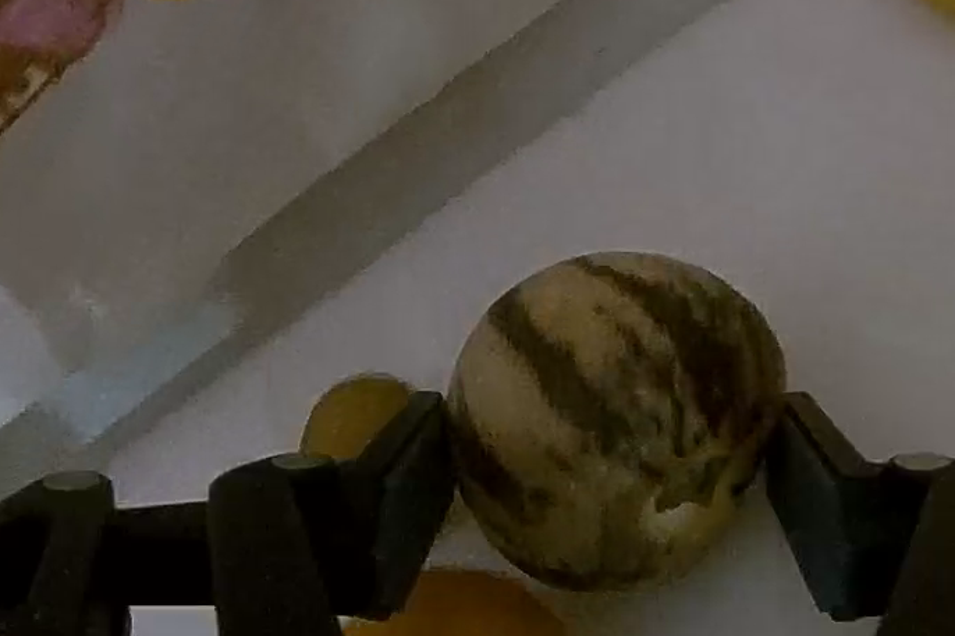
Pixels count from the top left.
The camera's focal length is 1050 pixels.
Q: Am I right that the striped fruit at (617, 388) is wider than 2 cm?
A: yes
